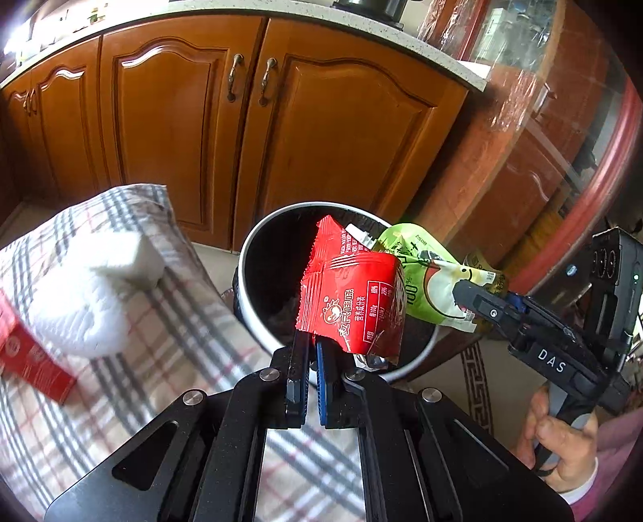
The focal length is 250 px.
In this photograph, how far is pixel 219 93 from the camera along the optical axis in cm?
42.6

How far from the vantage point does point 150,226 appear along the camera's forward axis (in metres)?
0.225

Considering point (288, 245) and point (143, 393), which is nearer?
point (143, 393)

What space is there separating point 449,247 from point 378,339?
0.554 m

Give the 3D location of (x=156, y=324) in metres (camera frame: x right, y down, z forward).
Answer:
(-0.119, 0.047, 0.162)

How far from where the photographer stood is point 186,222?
71.5 cm

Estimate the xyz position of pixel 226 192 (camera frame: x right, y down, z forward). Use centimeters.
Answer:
(-22.4, -19.5, 62.9)

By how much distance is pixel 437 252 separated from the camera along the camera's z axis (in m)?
0.178

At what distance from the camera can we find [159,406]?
0.427 feet

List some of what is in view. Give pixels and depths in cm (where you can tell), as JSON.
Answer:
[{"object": "red snack wrapper", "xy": [354, 305], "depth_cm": 9.5}, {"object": "pouch", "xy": [434, 280], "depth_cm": 16.7}, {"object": "white block", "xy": [132, 257], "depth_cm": 13.8}, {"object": "red carton", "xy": [28, 357]}, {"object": "round trash bin", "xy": [257, 249], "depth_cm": 23.5}, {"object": "checked tablecloth", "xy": [169, 353], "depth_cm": 15.4}]

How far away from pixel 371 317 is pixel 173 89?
24.65 inches

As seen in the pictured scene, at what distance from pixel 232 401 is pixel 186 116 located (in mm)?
621

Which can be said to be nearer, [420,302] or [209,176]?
[420,302]

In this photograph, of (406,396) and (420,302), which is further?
(420,302)

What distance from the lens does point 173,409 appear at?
0.057m

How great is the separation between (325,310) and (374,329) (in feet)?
0.073

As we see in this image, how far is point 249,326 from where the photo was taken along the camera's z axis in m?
0.183

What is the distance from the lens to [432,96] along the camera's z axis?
39.9cm
